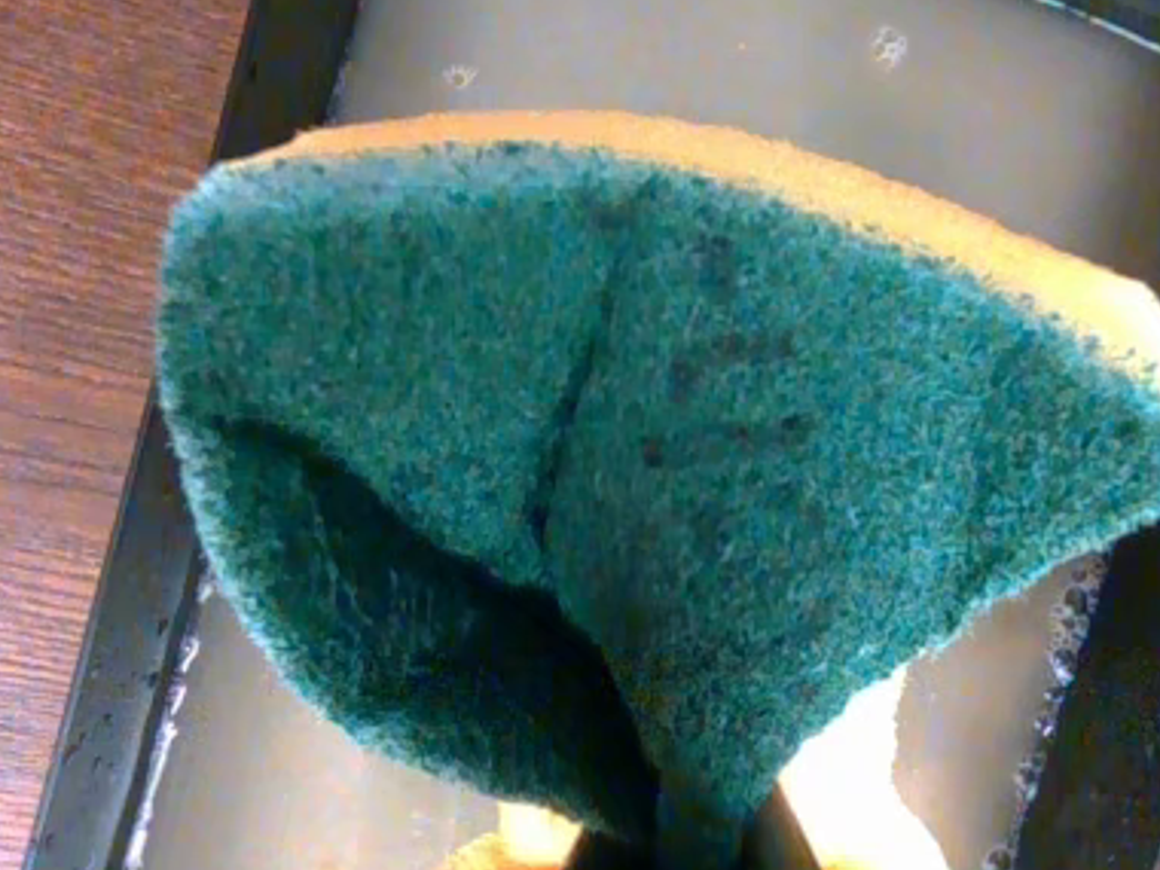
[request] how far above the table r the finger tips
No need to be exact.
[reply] 10 cm
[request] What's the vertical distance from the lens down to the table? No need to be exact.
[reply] 20 cm
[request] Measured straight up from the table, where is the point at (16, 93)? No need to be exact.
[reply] 0 cm
